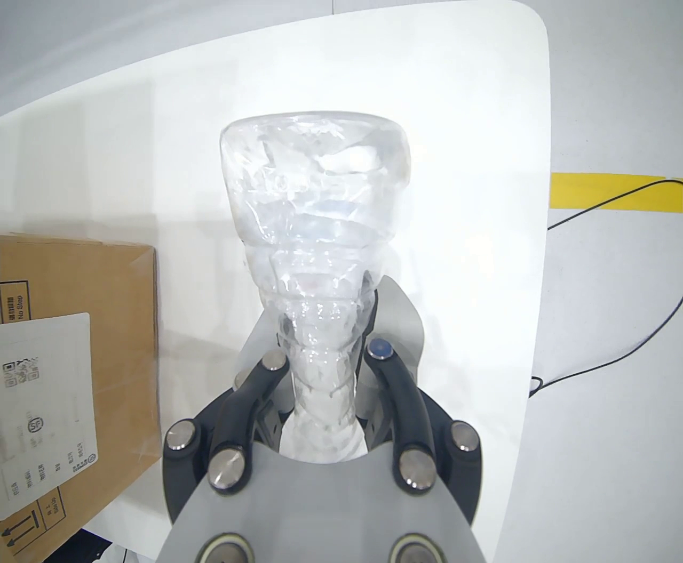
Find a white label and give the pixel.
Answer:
(43,405)

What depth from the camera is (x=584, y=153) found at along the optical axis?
0.655 m

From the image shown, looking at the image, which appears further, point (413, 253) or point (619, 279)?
point (619, 279)

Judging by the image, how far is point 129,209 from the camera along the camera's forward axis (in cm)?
24.8

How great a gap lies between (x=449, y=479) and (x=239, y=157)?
4.14 inches

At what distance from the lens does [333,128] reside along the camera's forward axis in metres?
0.080

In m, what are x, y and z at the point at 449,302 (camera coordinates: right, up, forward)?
(0.084, -0.020, 0.200)

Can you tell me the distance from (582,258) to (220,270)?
0.883 m

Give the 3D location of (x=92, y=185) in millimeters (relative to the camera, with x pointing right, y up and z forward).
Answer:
(-264, 98, 256)

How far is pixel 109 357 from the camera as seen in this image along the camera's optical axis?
0.202 metres

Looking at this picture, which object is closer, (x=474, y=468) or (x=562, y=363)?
(x=474, y=468)

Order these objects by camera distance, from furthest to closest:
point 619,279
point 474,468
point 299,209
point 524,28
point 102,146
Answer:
point 619,279, point 102,146, point 524,28, point 299,209, point 474,468

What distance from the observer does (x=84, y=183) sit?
258 mm

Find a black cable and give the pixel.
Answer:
[608, 199]

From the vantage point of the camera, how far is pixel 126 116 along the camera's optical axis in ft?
0.786

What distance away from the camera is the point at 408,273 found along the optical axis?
0.667ft

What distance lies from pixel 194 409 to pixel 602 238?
0.974 metres

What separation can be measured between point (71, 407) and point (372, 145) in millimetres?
265

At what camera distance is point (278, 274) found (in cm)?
8.4
